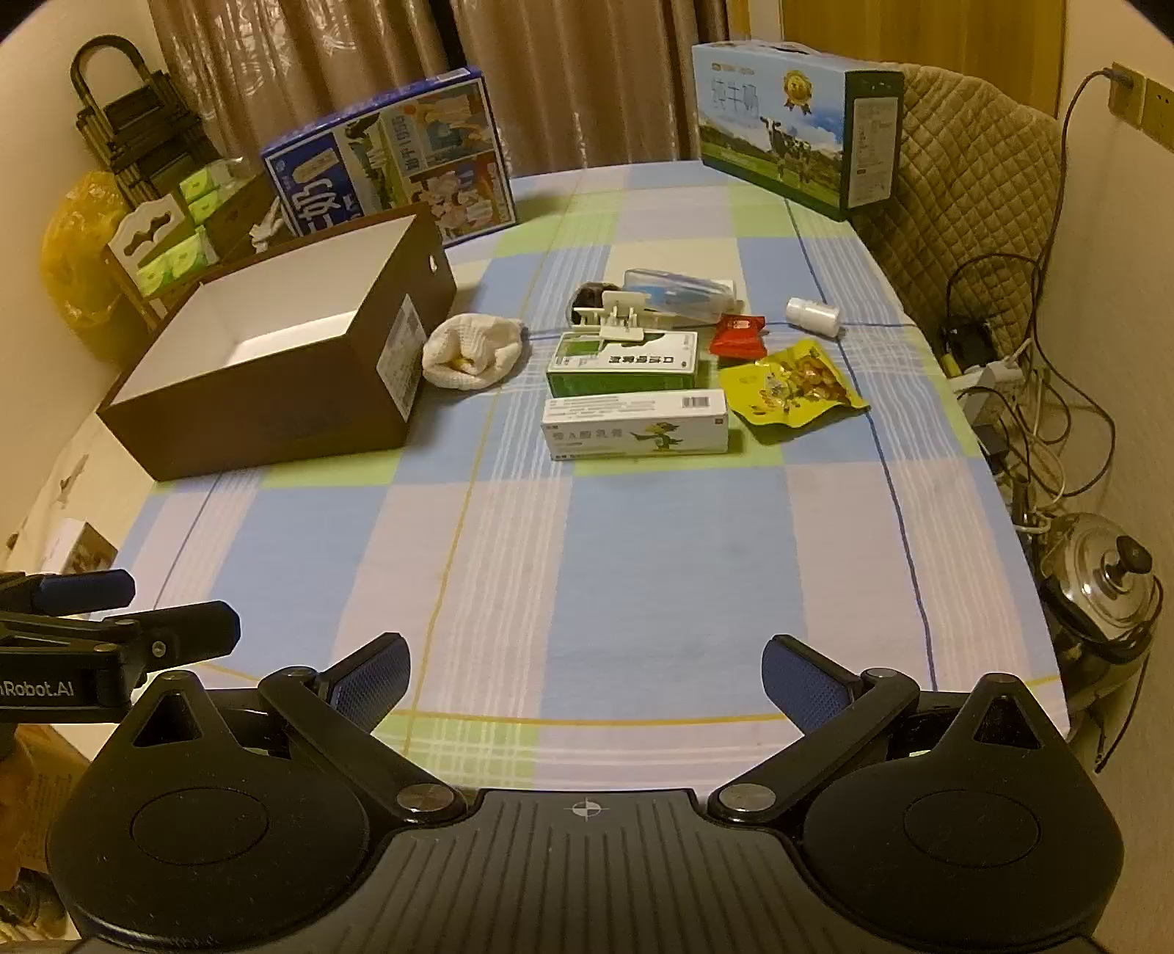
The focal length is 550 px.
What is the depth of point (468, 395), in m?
0.467
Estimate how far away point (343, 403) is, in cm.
39.5
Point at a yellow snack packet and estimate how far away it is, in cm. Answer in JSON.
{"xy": [792, 385], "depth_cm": 38.8}
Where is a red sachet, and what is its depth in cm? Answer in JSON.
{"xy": [739, 332], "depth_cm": 42.8}
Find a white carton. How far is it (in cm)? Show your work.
Location: (646, 422)
Edge pixels: (542, 429), (727, 420)
Size in pixels = √((727 - 542)² + (429 - 420)²) = 185 px
Actual size ≈ 12.6 cm
Distance = focal length × actual size / size in pixels = 550 × 12.6 / 185 = 37.5 cm
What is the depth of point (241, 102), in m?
1.266
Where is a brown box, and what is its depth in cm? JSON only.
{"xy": [291, 356], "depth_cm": 35.3}
